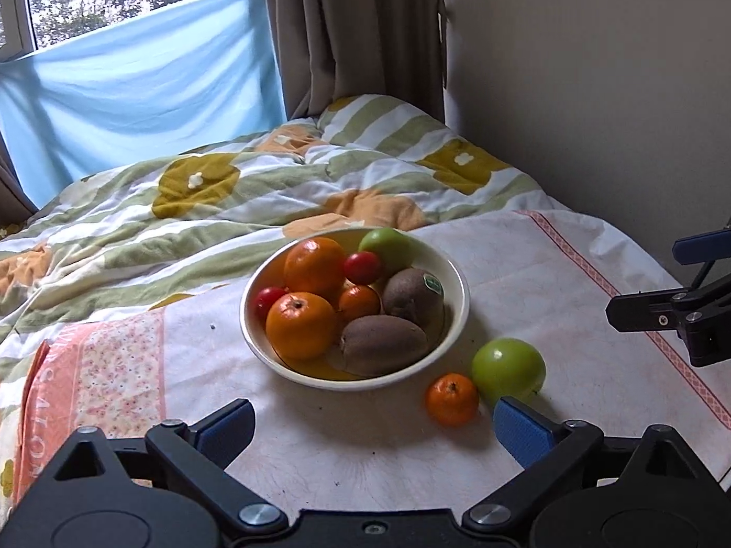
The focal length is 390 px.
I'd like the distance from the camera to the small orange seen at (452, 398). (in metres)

0.264 metres from the camera.

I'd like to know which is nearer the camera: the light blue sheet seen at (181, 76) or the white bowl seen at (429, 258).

It looks like the white bowl is nearer.

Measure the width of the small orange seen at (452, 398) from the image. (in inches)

1.5 inches or so.

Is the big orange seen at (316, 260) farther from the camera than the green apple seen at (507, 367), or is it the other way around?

The big orange, it's more distant.

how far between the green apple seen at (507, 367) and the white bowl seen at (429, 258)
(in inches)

6.0 inches

